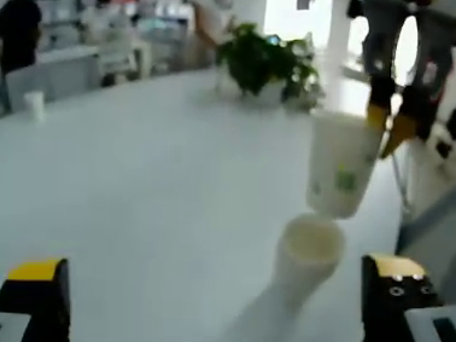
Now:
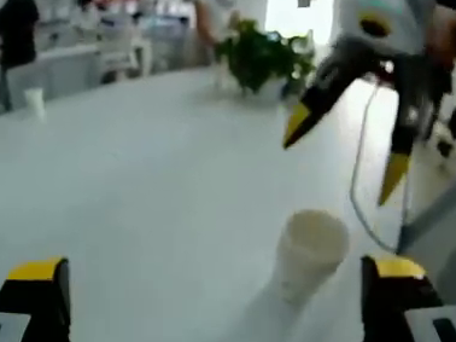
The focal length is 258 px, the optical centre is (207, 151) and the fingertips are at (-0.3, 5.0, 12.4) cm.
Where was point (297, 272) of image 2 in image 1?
[294, 276]
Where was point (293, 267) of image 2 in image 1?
[291, 272]
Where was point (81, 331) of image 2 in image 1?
[82, 332]
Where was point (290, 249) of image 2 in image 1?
[287, 254]
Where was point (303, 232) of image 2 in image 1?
[300, 238]
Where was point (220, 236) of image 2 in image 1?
[219, 241]
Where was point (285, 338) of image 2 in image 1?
[282, 340]
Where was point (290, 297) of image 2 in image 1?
[287, 301]
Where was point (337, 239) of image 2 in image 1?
[333, 244]
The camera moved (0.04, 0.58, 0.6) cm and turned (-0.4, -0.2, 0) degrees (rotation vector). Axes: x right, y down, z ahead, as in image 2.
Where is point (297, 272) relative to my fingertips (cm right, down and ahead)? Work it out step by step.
Match in image 1: (294, 276)
Lens distortion: too large to triangulate
Depth ≈ 22.4 cm
Right of the camera ≈ 8.9 cm
Down from the camera ≈ 11.9 cm
From the fingertips = (right, down, depth) - fingertips = (8.9, 11.9, 22.4) - (-0.3, 5.0, 12.4) = (9.2, 6.9, 10.0) cm
Is that point where the fingertips would close? no
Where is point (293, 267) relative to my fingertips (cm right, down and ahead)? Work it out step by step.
Match in image 1: (291, 272)
Lens distortion: too large to triangulate
Depth ≈ 22.5 cm
Right of the camera ≈ 8.4 cm
Down from the camera ≈ 11.4 cm
From the fingertips = (right, down, depth) - fingertips = (8.4, 11.4, 22.5) - (-0.3, 5.0, 12.4) = (8.7, 6.4, 10.1) cm
Is that point where the fingertips would close? no
